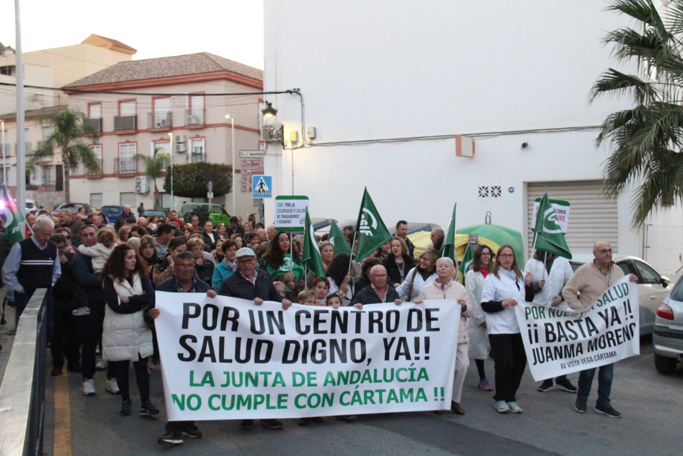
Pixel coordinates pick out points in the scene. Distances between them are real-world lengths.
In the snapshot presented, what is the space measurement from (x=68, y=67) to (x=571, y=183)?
52.5 m

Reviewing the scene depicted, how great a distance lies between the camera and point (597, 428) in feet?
22.1

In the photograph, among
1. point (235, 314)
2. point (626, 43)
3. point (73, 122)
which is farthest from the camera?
point (73, 122)

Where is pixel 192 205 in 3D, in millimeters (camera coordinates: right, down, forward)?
(-7802, -1196, 36719)

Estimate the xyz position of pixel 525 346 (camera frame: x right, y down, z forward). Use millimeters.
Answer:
(1906, 1227, 7266)

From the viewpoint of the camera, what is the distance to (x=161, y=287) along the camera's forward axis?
657 cm

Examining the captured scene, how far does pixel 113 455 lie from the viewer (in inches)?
231

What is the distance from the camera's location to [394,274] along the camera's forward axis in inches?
385

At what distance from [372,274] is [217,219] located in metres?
26.6

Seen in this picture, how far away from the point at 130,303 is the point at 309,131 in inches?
676

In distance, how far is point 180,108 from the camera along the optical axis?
4784 centimetres

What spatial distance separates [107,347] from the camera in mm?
6715

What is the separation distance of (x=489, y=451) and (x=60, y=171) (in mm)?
52809

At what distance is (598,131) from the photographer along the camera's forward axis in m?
18.5

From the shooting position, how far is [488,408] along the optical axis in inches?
291

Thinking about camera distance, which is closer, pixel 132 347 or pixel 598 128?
pixel 132 347

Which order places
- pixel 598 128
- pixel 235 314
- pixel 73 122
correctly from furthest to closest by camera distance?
pixel 73 122, pixel 598 128, pixel 235 314

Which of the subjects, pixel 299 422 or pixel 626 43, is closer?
pixel 299 422

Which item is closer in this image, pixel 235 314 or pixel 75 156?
pixel 235 314

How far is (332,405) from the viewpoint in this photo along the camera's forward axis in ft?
21.9

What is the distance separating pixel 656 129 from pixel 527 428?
696cm

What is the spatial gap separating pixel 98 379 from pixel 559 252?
579 centimetres

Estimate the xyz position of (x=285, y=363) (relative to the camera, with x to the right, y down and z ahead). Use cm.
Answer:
(-53, 128, 661)
